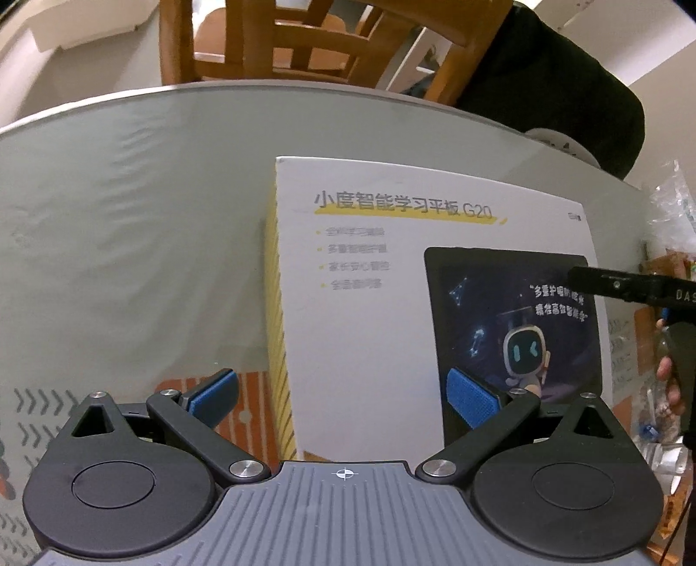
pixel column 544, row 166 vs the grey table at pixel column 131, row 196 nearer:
grey table at pixel column 131, row 196
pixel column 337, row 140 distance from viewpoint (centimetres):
24.8
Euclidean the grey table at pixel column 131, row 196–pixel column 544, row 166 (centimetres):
44.2
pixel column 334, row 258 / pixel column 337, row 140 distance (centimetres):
15.1
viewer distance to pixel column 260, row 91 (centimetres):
23.9
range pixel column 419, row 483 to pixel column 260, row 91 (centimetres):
29.8
